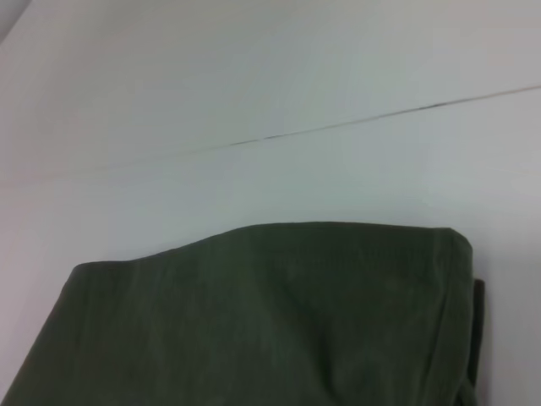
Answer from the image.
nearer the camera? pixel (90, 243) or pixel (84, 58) Pixel (90, 243)
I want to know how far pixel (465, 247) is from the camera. 23.1 cm
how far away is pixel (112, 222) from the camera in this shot 40.5 cm
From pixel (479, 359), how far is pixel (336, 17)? 29.9 cm
